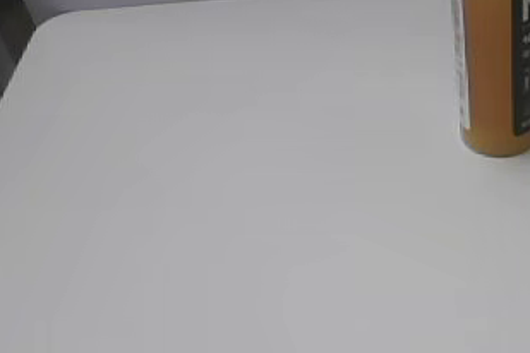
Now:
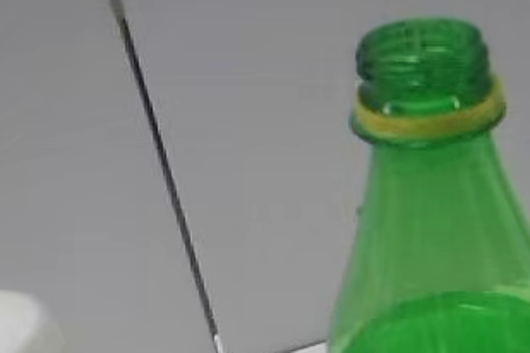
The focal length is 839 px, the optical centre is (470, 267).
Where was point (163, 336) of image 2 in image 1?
out of view
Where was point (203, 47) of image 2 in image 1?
out of view
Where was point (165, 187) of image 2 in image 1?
out of view
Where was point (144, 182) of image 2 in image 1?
out of view
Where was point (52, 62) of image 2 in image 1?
out of view
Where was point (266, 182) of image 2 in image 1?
out of view
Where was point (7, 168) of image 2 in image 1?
out of view
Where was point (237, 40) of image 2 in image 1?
out of view
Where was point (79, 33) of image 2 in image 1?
out of view
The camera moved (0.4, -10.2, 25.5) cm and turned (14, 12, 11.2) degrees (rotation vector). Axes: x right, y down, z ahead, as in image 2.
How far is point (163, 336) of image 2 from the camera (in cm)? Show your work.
In image 1: out of view, so can't triangulate
Depth by eye: about 41.5 cm
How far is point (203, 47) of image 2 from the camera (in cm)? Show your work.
In image 1: out of view, so can't triangulate
Depth by eye: about 35.2 cm
